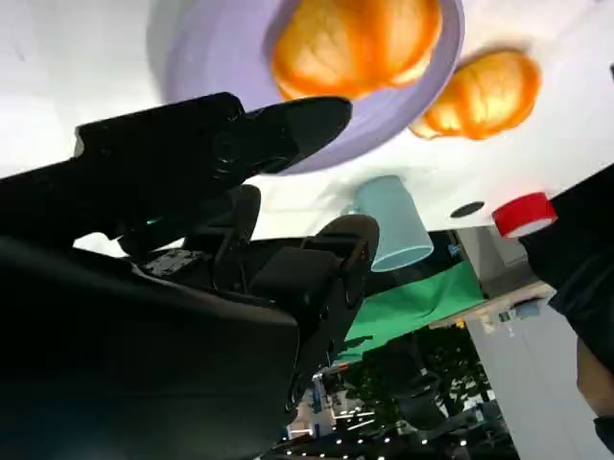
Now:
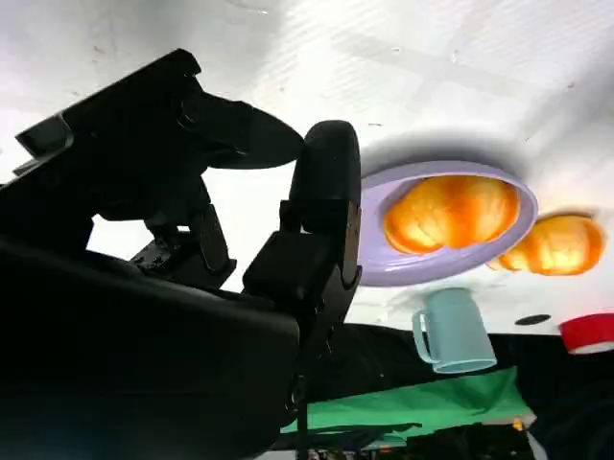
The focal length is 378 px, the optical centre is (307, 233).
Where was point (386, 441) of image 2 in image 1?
[343, 359]
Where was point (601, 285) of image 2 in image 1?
[531, 157]
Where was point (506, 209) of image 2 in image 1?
[424, 14]
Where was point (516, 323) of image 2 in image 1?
[452, 216]
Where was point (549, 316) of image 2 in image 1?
[483, 203]
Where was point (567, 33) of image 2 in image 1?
out of view
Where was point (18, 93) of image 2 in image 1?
out of view
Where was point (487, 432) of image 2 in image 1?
[434, 335]
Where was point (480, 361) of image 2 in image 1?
[417, 249]
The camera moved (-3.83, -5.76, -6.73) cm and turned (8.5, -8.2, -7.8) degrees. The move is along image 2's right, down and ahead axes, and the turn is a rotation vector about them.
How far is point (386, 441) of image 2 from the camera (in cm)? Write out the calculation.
Match in image 1: (343, 359)
Lens distortion: small
Without the rotation = (343, 359) rotated by (-8.5, 8.2, 7.8) degrees = (380, 437)
Parallax in x = 380 - 386 = -6 px, too small to triangulate
Depth by eye ≈ 133.7 cm
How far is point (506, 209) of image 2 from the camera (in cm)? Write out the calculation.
Match in image 1: (424, 14)
Lens distortion: small
Without the rotation = (424, 14) rotated by (-8.5, 8.2, 7.8) degrees = (501, 94)
Parallax in y = 94 - 209 = -115 px
Pixels from centre = 94 - 233 = -139 px
Depth = (focal length · move down - pixels from centre · move ahead) / parallax = (378 · (-5.76) - (-139) · (-6.73)) / (-115) = (-2177.28 - 935.47) / (-115) = -3112.75 / (-115) = 27.1 cm
